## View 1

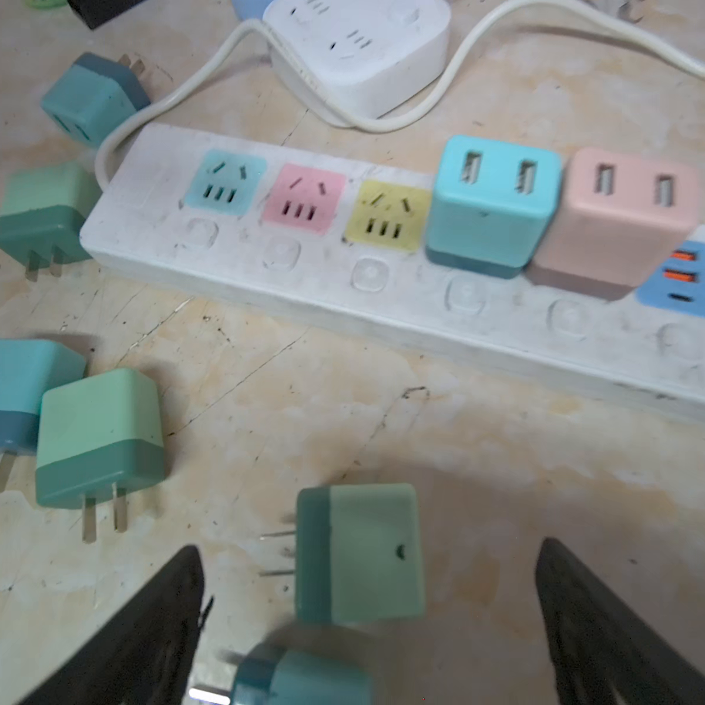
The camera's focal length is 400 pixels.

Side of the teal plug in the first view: left.
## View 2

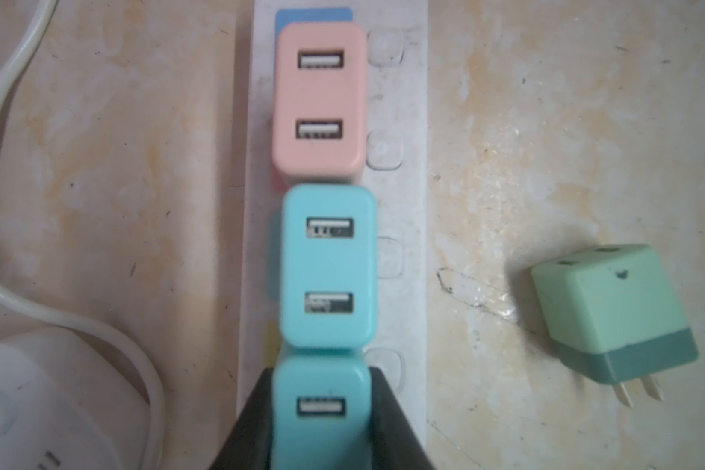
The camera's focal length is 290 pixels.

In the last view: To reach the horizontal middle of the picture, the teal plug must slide left.
